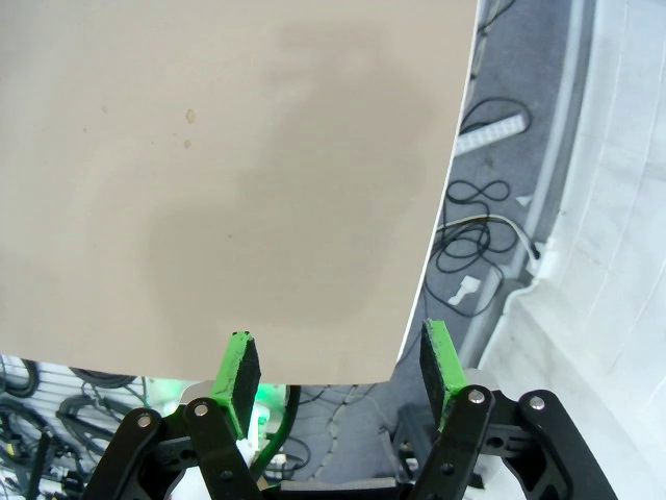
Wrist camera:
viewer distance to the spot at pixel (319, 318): 0.376 metres
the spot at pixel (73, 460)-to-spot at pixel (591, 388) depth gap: 0.407 metres
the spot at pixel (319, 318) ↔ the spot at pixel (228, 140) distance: 0.193 metres
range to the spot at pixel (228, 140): 0.284 metres
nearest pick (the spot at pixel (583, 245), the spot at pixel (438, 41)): the spot at pixel (438, 41)
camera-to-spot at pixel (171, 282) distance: 0.334 metres
